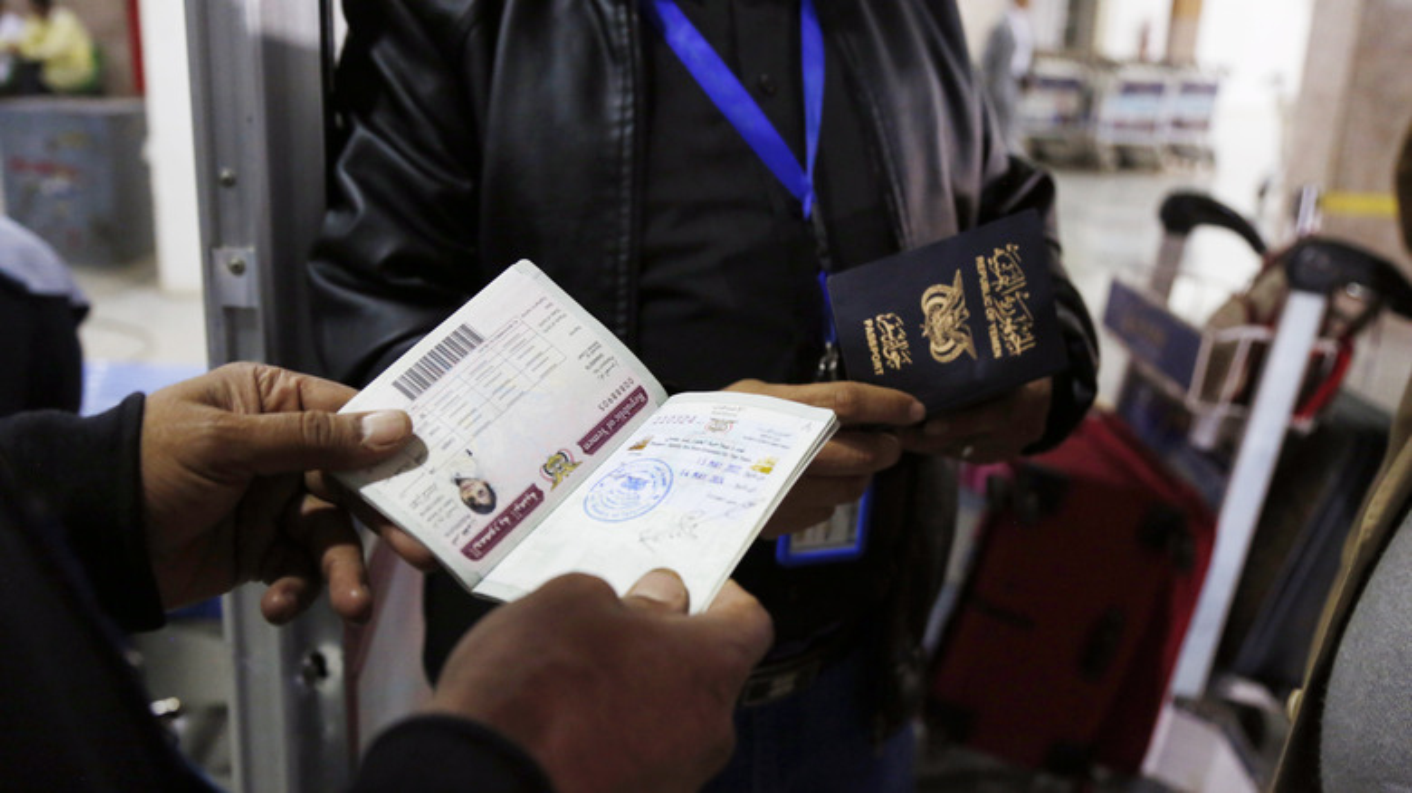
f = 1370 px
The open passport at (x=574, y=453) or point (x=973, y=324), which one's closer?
open passport at (x=574, y=453)
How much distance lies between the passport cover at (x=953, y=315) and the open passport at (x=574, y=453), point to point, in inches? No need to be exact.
10
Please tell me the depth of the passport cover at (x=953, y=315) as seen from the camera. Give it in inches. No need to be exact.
29
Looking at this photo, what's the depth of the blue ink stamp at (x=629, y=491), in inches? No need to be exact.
23
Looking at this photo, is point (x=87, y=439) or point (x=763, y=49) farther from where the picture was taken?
point (x=763, y=49)
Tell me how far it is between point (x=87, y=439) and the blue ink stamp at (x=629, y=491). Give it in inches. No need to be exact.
9
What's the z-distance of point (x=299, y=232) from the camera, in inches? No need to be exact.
31
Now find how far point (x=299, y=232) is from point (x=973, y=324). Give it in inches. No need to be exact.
15
